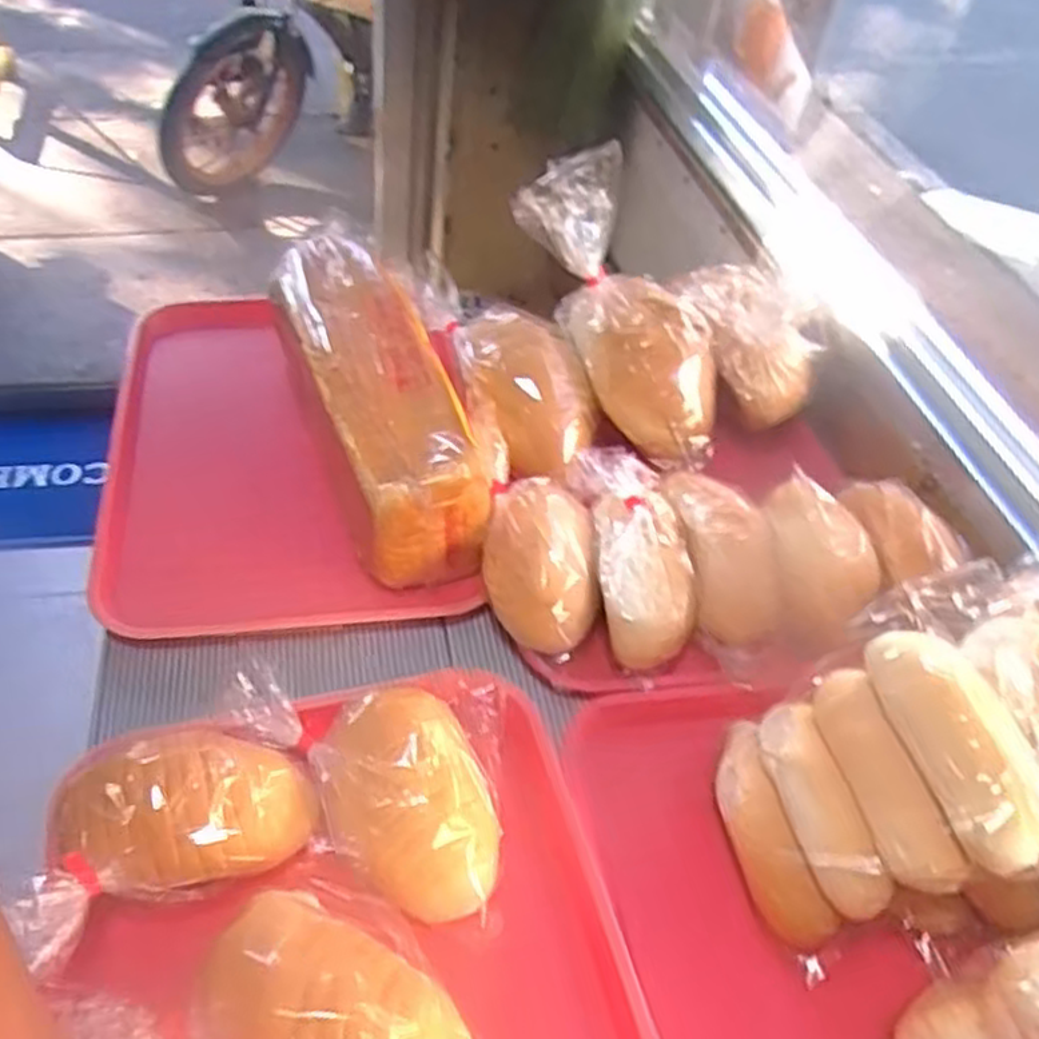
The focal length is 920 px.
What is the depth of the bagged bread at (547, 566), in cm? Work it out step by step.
Opposite edges: (532, 477), (552, 656)
True size ≈ 12.7 cm
Size in the image = √((552 − 532)² + (656 − 477)²) = 180 px
Distance = focal length × true size / size in the image = 920 × 12.7 / 180 = 64.9 cm
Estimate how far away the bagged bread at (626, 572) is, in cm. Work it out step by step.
Opposite edges: (608, 447), (666, 665)
True size ≈ 16.1 cm
Size in the image = √((666 − 608)² + (665 − 447)²) = 226 px
Distance = focal length × true size / size in the image = 920 × 16.1 / 226 = 65.5 cm
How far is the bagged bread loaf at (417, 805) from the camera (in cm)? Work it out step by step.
Opposite edges: (376, 688), (441, 924)
True size ≈ 14.0 cm
Size in the image = √((441 − 376)² + (924 − 688)²) = 245 px
Distance = focal length × true size / size in the image = 920 × 14.0 / 245 = 52.6 cm
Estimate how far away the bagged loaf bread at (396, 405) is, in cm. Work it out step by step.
Opposite edges: (317, 229), (451, 580)
True size ≈ 30.3 cm
Size in the image = √((451 − 317)² + (580 − 229)²) = 376 px
Distance = focal length × true size / size in the image = 920 × 30.3 / 376 = 74.1 cm
